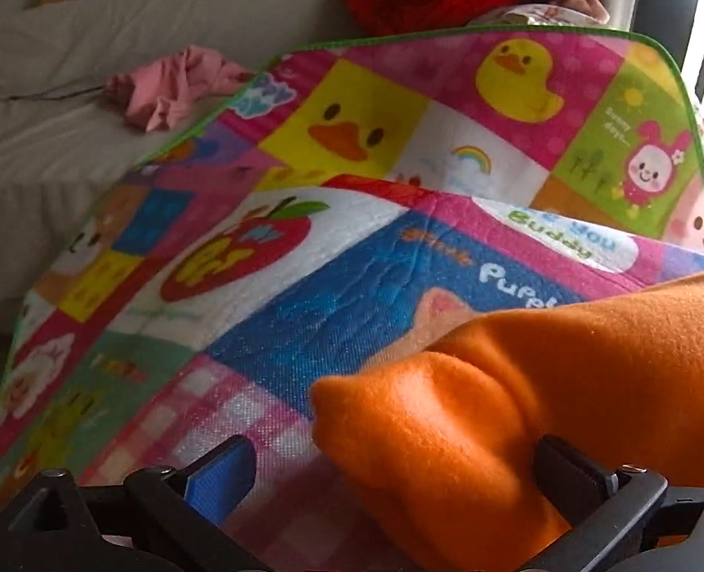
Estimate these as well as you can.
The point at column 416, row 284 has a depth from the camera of 28.7 centimetres.
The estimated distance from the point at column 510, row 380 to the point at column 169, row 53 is 124.3 centimetres.
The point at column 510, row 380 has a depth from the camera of 13.3 centimetres.
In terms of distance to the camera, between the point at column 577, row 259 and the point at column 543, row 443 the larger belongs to the point at column 577, row 259.
